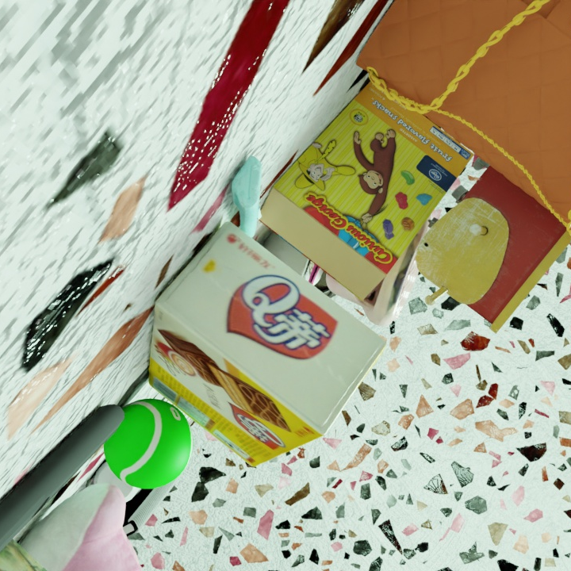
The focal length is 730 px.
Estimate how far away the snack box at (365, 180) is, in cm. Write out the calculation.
Endpoints: (419, 115), (307, 258)
Physical size ≈ 12.3 cm
Size in pixels = √((419 - 307)² + (258 - 115)²) = 182 px
Distance from the camera = focal length · physical size / size in pixels = 730 · 12.3 / 182 = 49.3 cm
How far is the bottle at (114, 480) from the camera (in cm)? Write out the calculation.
Endpoints: (96, 470), (131, 499)
Physical size ≈ 4.8 cm
Size in pixels = √((131 - 96)² + (499 - 470)²) = 45 px
Distance from the camera = focal length · physical size / size in pixels = 730 · 4.8 / 45 = 77.9 cm
